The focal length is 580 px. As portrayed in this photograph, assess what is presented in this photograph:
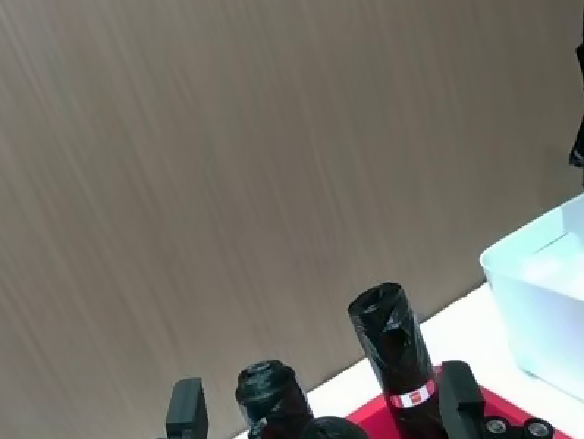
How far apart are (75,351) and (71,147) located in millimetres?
178

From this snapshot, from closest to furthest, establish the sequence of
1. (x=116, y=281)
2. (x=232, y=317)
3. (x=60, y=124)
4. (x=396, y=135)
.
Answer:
(x=60, y=124) → (x=116, y=281) → (x=232, y=317) → (x=396, y=135)

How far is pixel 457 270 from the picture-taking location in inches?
26.89

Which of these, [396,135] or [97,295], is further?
[396,135]

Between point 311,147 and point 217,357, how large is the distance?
226mm

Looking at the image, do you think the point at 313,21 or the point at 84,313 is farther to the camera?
the point at 313,21

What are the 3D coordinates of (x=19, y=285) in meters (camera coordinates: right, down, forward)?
(-0.226, 0.055, 0.483)

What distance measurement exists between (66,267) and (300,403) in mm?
243

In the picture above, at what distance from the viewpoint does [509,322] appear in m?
0.512

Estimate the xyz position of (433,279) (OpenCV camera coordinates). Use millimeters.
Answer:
(164, 69, 670)

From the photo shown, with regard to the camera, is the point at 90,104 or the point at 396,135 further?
the point at 396,135

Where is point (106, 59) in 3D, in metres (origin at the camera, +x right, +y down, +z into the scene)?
(-0.156, -0.135, 0.484)

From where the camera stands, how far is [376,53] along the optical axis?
1.937 feet

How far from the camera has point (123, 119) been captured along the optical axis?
49.8cm

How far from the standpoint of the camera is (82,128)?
0.485 metres

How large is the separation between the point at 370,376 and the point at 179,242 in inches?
9.80

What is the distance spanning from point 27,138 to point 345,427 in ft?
1.126

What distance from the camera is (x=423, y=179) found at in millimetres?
641

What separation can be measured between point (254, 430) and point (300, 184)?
0.274m

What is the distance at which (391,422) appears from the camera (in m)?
0.453

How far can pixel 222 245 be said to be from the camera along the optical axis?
554 mm

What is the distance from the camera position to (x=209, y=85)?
1.719ft

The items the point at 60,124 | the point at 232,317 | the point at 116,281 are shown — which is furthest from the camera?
the point at 232,317
